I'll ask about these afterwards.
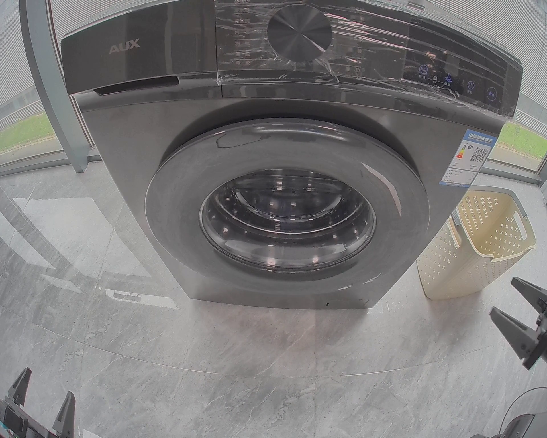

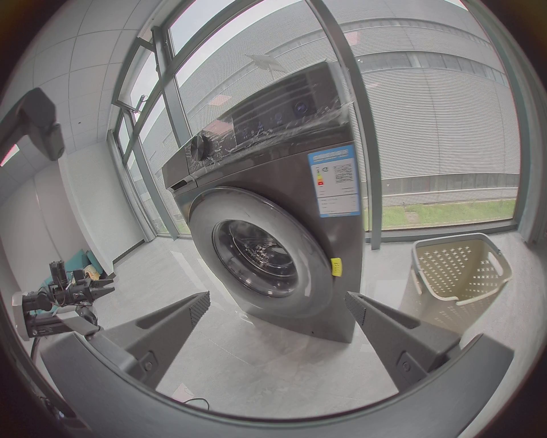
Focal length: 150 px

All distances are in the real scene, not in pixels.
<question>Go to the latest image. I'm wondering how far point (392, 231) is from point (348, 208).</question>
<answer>100.1cm.</answer>
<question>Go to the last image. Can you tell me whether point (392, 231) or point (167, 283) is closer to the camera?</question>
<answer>Point (392, 231).</answer>
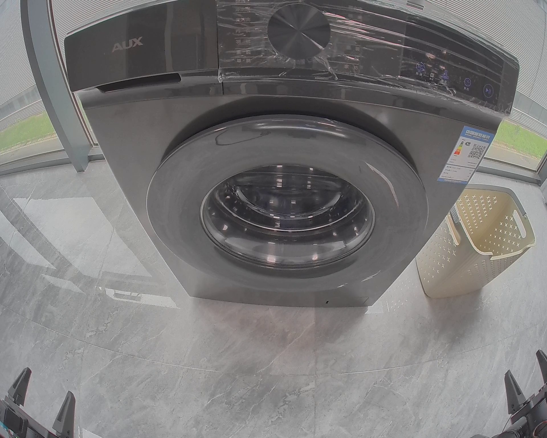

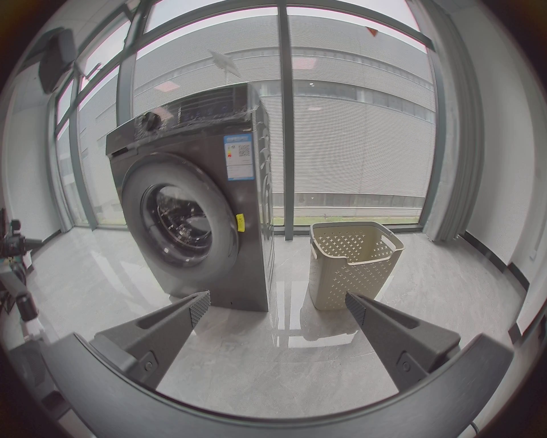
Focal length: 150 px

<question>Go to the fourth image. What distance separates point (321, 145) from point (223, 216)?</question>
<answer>88.6cm.</answer>
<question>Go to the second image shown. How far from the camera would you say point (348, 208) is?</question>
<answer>22.7cm.</answer>
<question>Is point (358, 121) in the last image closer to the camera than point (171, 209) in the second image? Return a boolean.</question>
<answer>True</answer>
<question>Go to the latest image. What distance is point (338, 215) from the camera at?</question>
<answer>121.1cm.</answer>
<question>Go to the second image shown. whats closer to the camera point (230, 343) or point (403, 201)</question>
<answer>Point (230, 343).</answer>
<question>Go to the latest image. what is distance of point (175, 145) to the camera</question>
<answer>32.3cm.</answer>
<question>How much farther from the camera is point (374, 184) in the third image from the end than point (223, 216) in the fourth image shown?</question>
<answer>30.0cm.</answer>
